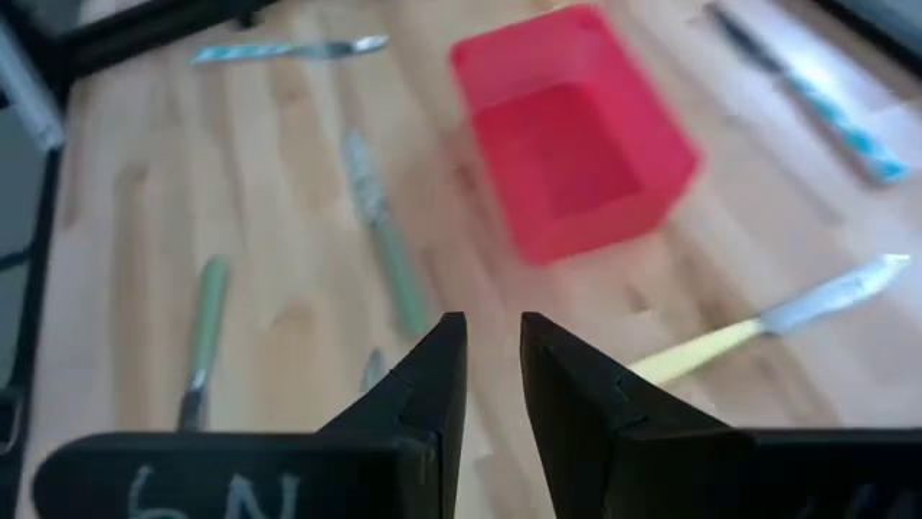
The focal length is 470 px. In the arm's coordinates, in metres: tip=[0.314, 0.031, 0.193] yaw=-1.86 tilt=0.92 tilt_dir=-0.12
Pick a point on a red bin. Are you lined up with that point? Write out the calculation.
Red bin: pixel (587, 152)
Spot straight below the gripper: (551, 456)
Offset right in the image ≈ 0.051 m
Offset up in the image ≈ 0.225 m
Image right, in the arm's axes = (cos(yaw), sin(yaw)) = (cos(-1.86), sin(-1.86)) = (-0.285, -0.958)
Image up, in the arm's axes = (-sin(yaw), cos(yaw)) = (0.958, -0.285)
Move = offset right * image right + offset up * image up = 0.051 * (-0.285, -0.958) + 0.225 * (0.958, -0.285) = (0.201, -0.113) m
Target = tip + move = (0.314, 0.031) + (0.201, -0.113) = (0.515, -0.082) m
Length of the move = sqrt(0.201^2 + (-0.113)^2) = 0.231 m
Lined up (within 0.02 m)? 0.231 >= 0.02, so no
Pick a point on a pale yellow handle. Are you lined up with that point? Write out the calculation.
Pale yellow handle: pixel (664, 366)
Spot straight below the gripper: (551, 456)
Offset right in the image ≈ 0.073 m
Offset up in the image ≈ 0.048 m
Image right, in the arm's axes = (cos(yaw), sin(yaw)) = (cos(-1.86), sin(-1.86)) = (-0.285, -0.958)
Image up, in the arm's axes = (-sin(yaw), cos(yaw)) = (0.958, -0.285)
Move = offset right * image right + offset up * image up = 0.073 * (-0.285, -0.958) + 0.048 * (0.958, -0.285) = (0.025, -0.084) m
Target = tip + move = (0.314, 0.031) + (0.025, -0.084) = (0.339, -0.053) m
Length of the move = sqrt(0.025^2 + (-0.084)^2) = 0.088 m
Lined up (within 0.02 m)? 0.088 >= 0.02, so no
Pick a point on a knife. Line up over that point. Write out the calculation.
Knife: pixel (856, 286)
Spot straight below the gripper: (551, 456)
Offset right in the image ≈ 0.198 m
Offset up in the image ≈ 0.092 m
Image right, in the arm's axes = (cos(yaw), sin(yaw)) = (cos(-1.86), sin(-1.86)) = (-0.285, -0.958)
Image up, in the arm's axes = (-sin(yaw), cos(yaw)) = (0.958, -0.285)
Move = offset right * image right + offset up * image up = 0.198 * (-0.285, -0.958) + 0.092 * (0.958, -0.285) = (0.032, -0.216) m
Target = tip + move = (0.314, 0.031) + (0.032, -0.216) = (0.346, -0.185) m
Length of the move = sqrt(0.032^2 + (-0.216)^2) = 0.218 m
Lined up before the move (within 0.02 m)? 0.218 >= 0.02, so no
